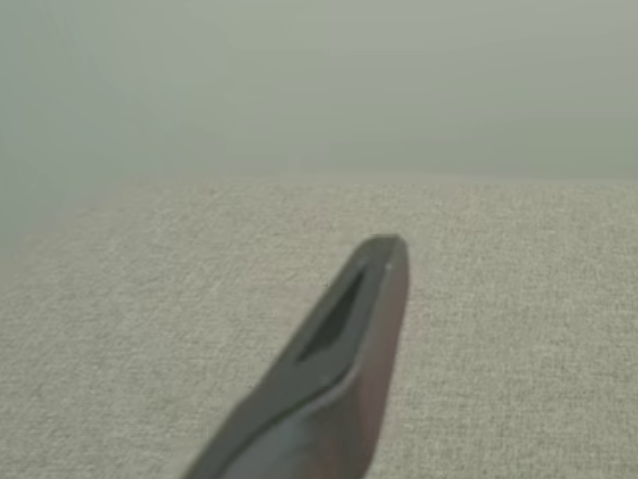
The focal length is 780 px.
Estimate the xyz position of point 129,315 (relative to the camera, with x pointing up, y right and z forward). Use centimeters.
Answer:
(-3.4, -8.2, 38.3)

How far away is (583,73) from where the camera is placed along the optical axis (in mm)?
697

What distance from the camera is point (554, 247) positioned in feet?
1.218

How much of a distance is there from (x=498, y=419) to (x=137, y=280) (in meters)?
0.203

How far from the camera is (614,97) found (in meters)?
0.699

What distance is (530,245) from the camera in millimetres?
377

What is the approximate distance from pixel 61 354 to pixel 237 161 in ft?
1.649

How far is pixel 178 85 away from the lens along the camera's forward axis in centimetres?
83.1

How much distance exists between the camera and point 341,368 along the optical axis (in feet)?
0.278

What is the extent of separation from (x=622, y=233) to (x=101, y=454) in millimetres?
252

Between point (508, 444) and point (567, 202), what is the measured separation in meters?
0.190

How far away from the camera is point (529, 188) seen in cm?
43.7

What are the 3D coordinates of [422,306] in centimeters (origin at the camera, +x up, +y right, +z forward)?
(-2.9, 4.5, 34.5)

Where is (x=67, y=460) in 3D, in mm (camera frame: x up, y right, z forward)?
(-78, -86, 306)

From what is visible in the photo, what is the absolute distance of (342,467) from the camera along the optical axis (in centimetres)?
8.5

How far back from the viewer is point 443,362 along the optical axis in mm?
309

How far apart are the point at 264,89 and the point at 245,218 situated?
38.1 centimetres

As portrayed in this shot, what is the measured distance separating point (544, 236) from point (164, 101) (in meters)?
0.548
